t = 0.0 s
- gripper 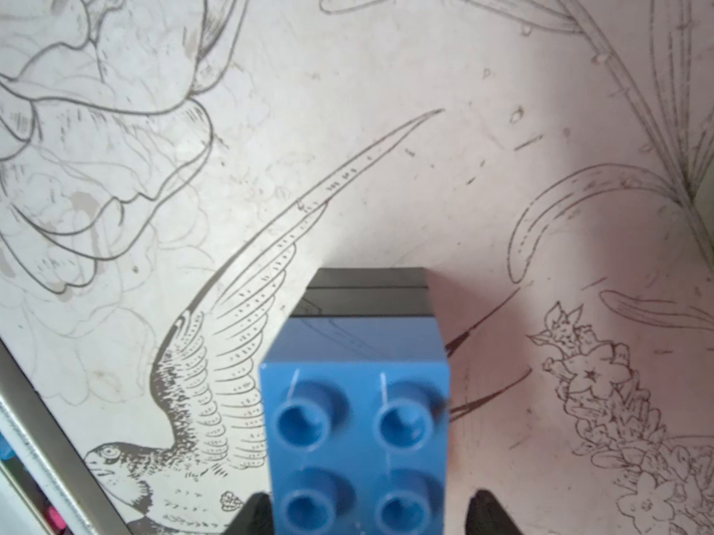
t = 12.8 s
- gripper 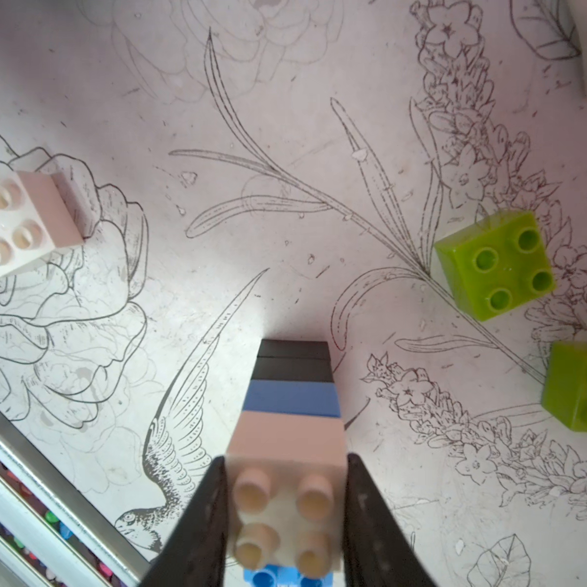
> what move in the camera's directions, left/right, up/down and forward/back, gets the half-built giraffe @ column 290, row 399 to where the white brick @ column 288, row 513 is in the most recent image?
0.001 metres to the left; 0.019 metres down; 0.027 metres back
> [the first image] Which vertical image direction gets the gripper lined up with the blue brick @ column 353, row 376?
up
